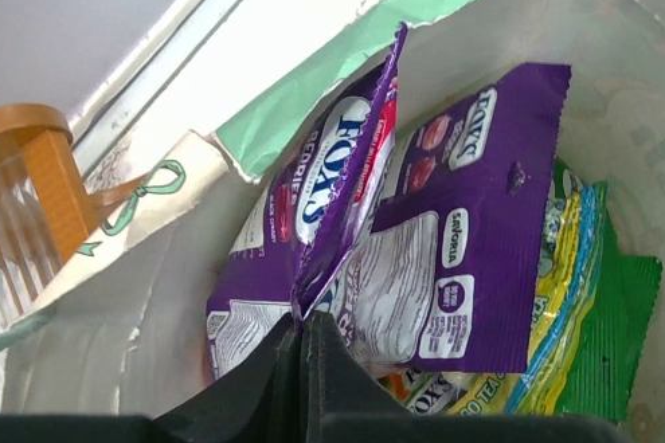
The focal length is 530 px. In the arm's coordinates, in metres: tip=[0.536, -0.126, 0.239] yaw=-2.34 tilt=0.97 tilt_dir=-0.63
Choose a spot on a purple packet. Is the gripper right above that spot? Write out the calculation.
Purple packet: pixel (446, 263)
Where the gripper would land: (339, 316)
Offset right in the picture ≈ 0.041 m
Offset up in the picture ≈ 0.019 m
Picture right, in the arm's axes = (cos(yaw), sin(yaw)) = (cos(-2.34), sin(-2.34)) = (-0.696, -0.718)
Picture up, in the arm's axes = (-sin(yaw), cos(yaw)) = (0.718, -0.696)
Move = offset right × picture right + offset up × picture up = 0.041 × (-0.696, -0.718) + 0.019 × (0.718, -0.696) = (-0.015, -0.043) m
Target = tip + move = (0.536, -0.126) + (-0.015, -0.043) = (0.521, -0.169) m
Distance to move = √((-0.015)² + (-0.043)²) = 0.046 m
Lined up (within 0.02 m)? 0.046 ≥ 0.02, so no
